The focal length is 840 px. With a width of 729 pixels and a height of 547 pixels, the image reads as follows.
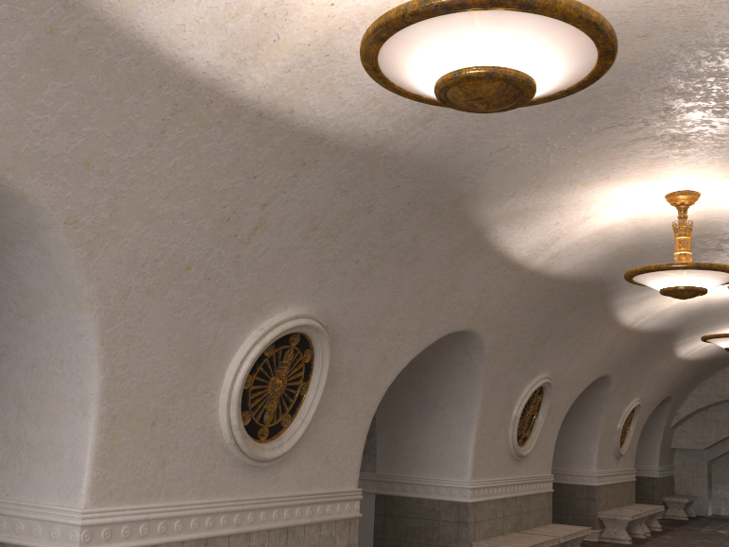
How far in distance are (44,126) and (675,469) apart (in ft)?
70.3

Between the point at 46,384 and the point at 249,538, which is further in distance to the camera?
the point at 249,538

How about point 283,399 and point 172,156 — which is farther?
point 283,399

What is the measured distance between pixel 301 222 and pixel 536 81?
2.68 m

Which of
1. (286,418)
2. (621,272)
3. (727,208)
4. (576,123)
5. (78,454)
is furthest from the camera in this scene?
(621,272)

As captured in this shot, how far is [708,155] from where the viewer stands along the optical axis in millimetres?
6521

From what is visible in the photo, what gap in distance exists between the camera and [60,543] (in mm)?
4910

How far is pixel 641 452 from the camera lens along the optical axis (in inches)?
807

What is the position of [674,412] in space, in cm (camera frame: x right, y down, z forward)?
(760, 340, 2050)

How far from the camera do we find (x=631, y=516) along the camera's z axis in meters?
14.7

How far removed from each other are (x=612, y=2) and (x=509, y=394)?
6988mm

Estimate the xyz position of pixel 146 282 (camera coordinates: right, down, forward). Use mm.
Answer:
(-1289, 56, 4952)

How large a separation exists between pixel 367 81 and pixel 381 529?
7.08 meters

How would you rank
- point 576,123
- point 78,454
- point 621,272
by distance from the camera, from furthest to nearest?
1. point 621,272
2. point 576,123
3. point 78,454

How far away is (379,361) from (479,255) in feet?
4.40

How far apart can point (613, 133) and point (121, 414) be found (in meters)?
3.95

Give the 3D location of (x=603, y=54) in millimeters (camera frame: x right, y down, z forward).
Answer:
(913, -835, 3226)

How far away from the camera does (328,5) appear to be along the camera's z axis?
415 cm

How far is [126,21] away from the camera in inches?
147

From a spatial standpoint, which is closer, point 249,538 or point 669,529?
point 249,538

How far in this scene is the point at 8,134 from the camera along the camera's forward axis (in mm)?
3811

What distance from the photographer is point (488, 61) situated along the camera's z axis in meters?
3.13

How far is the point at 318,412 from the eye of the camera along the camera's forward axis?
7.00 m
